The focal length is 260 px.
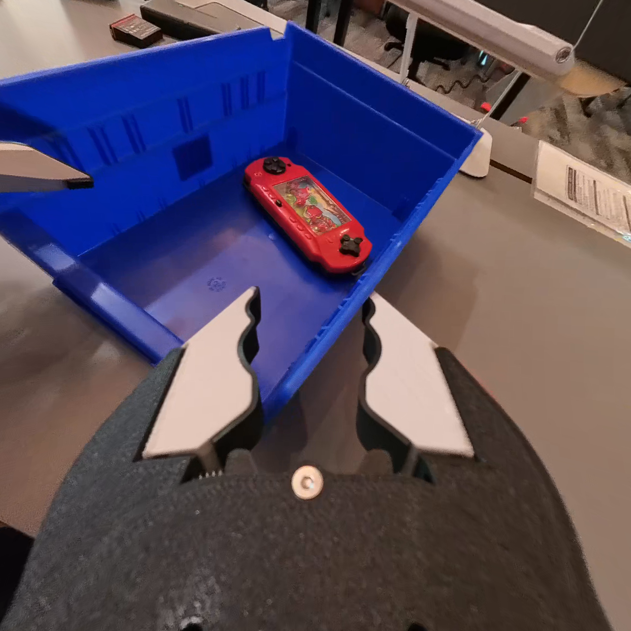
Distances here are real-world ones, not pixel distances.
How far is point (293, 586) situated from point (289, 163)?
312 mm

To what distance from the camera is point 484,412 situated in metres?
0.070

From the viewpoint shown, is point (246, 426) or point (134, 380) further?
point (134, 380)

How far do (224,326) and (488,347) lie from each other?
0.822 ft

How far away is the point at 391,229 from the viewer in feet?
0.964

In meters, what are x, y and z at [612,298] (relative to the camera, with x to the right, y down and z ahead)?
(0.365, -0.020, 0.326)

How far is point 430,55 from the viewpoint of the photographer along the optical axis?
5.195ft

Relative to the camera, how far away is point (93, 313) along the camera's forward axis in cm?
18.9

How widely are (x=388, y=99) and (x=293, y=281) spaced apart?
0.620 feet

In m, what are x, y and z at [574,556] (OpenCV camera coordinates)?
(0.045, 0.042, 0.046)

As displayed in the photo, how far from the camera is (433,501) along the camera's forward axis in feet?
0.163

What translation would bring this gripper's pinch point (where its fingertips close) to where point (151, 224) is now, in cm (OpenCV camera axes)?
(-14.4, -6.5, 7.9)

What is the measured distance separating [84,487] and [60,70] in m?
0.215

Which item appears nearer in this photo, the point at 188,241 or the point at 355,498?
the point at 355,498

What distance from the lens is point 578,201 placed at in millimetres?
424

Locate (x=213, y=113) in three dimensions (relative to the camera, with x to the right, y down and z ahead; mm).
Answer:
(-90, -178, 233)

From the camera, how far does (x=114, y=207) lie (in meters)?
0.207

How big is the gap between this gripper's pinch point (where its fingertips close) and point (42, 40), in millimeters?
490

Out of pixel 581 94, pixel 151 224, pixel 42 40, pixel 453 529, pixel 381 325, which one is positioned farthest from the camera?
pixel 42 40

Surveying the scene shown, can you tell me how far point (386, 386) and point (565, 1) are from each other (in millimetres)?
416

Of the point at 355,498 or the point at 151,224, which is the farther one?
the point at 151,224

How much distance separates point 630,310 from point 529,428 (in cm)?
25.0

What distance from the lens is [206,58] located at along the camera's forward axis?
204 millimetres

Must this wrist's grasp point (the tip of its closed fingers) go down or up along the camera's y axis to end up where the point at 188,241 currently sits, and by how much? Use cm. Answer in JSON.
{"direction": "up", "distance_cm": 5.0}

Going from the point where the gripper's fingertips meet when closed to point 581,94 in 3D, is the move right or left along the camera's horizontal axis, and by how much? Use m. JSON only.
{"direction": "right", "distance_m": 0.275}

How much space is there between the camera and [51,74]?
0.472ft

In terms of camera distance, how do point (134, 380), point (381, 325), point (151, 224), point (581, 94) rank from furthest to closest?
point (581, 94)
point (151, 224)
point (134, 380)
point (381, 325)
